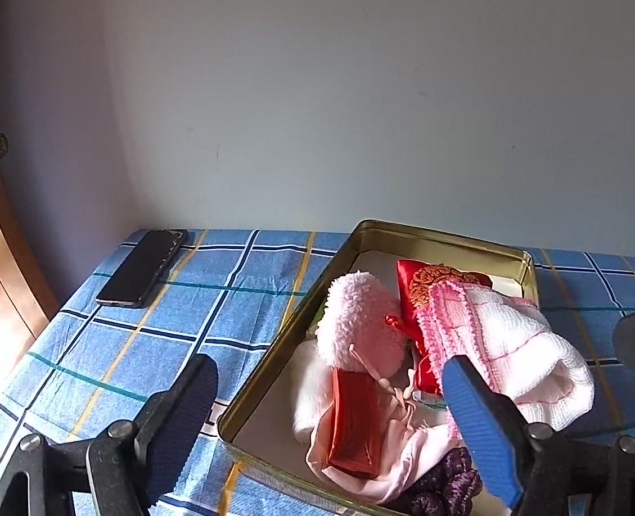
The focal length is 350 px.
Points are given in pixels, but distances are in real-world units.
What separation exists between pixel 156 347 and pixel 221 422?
134 millimetres

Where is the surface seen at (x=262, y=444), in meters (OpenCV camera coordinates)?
(-0.039, 0.131, 0.216)

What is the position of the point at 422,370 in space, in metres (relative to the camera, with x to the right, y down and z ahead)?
(0.069, 0.075, 0.214)

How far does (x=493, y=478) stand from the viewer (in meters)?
0.064

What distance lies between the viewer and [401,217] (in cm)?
42.7

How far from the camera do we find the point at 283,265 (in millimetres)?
402

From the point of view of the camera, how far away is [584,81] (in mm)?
276

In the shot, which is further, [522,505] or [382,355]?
[382,355]

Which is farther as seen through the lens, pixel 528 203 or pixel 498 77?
pixel 528 203

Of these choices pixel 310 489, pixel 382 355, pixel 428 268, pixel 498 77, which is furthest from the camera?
pixel 498 77

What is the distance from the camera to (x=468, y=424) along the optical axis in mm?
85

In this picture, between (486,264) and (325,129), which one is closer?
(486,264)

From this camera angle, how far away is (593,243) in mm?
383

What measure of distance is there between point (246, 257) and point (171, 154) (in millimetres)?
181

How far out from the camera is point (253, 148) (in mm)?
410

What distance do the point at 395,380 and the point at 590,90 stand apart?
398mm

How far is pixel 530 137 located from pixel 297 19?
11.77 inches

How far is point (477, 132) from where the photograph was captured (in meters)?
0.349

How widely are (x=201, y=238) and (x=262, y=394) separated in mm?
283

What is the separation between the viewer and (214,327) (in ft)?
1.066

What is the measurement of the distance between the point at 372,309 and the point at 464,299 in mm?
65

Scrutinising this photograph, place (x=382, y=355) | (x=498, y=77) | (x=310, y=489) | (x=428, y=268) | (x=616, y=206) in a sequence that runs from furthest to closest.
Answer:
1. (x=616, y=206)
2. (x=498, y=77)
3. (x=428, y=268)
4. (x=382, y=355)
5. (x=310, y=489)

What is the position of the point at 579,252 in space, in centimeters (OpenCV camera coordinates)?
(37.4, -1.1, 39.3)
